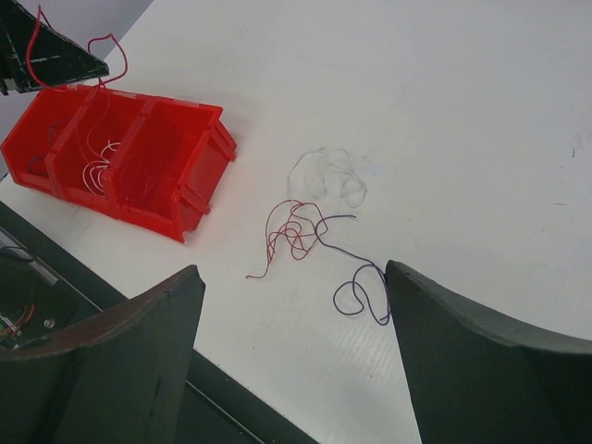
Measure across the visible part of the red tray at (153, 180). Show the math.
Real size ≈ 17.8 cm
Edge pixels: (97, 210), (138, 94)
Apparent size = √((138 − 97)² + (210 − 94)²) = 123 px
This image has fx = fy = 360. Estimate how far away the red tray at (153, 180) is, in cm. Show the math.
Depth = focal length × real size ÷ apparent size = 360 × 17.8 ÷ 123 = 52.1 cm
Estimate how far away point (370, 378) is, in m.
0.375
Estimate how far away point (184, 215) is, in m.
0.470
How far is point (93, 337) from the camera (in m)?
0.077
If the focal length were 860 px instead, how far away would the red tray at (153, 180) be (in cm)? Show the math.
Depth = focal length × real size ÷ apparent size = 860 × 17.8 ÷ 123 = 124.5 cm
